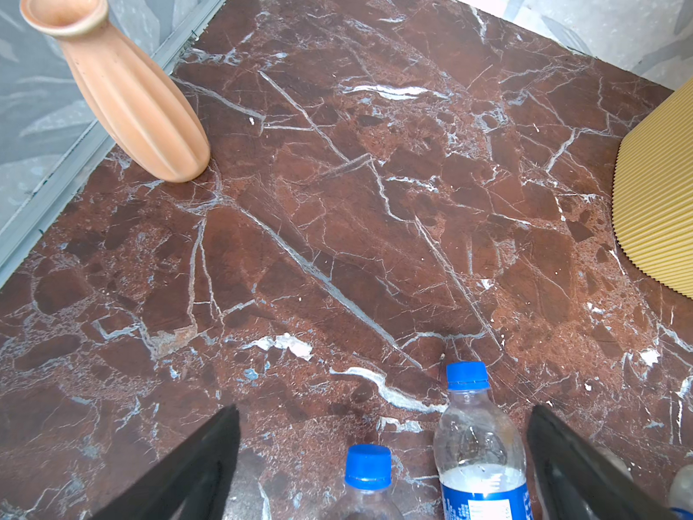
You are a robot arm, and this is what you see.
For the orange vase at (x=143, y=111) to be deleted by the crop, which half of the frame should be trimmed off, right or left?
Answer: left
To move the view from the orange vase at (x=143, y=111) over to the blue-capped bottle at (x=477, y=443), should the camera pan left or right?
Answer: right
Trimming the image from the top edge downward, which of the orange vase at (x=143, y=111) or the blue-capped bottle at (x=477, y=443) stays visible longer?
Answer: the blue-capped bottle
